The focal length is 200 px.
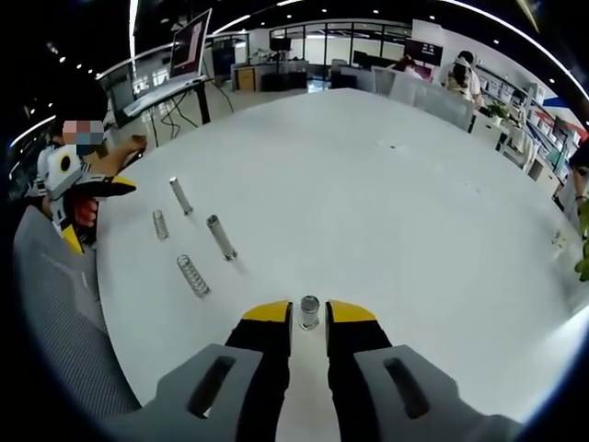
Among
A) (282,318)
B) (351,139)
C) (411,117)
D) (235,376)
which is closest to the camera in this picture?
(235,376)

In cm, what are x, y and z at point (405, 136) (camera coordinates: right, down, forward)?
(27.3, -21.4, 43.3)

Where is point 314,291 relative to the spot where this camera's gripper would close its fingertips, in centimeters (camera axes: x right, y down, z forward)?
(0.7, 0.7, 4.6)

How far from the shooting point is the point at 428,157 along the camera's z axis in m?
0.365

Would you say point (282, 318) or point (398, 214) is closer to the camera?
point (282, 318)

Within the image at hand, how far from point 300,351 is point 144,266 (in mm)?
208

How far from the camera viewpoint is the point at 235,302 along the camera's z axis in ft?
0.534

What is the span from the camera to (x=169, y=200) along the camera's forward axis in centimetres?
26.4

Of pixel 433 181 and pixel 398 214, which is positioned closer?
pixel 398 214

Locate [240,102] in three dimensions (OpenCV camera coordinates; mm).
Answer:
(-1180, -2206, 3154)

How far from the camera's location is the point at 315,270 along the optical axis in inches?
7.36

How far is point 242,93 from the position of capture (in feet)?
12.118

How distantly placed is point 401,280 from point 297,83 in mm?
4936

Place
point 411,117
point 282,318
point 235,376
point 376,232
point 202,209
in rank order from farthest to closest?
point 411,117 → point 202,209 → point 376,232 → point 282,318 → point 235,376

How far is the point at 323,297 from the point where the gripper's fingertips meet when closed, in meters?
0.046

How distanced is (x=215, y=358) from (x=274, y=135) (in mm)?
427

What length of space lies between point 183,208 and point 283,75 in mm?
4757

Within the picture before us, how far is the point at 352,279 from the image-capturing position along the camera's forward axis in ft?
0.587

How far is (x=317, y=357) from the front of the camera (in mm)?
129

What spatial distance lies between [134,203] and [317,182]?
1.103 feet

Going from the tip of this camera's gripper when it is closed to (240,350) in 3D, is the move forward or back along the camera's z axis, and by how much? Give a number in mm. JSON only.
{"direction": "back", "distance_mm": 68}

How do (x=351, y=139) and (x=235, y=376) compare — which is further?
(x=351, y=139)

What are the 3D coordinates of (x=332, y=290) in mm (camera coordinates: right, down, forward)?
(29, 68, 172)

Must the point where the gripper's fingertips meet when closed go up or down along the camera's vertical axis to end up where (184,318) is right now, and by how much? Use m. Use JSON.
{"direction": "down", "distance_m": 0.037}

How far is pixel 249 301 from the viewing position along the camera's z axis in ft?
0.538

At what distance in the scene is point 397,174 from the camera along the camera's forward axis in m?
0.305

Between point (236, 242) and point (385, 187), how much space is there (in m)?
0.226
